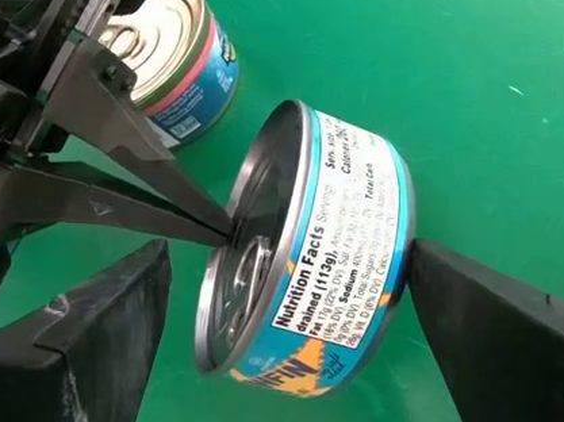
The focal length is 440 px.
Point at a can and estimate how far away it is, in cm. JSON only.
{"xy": [303, 280], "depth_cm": 10.4}
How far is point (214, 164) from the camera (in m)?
0.223
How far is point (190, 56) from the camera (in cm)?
19.9
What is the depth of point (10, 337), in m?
0.061
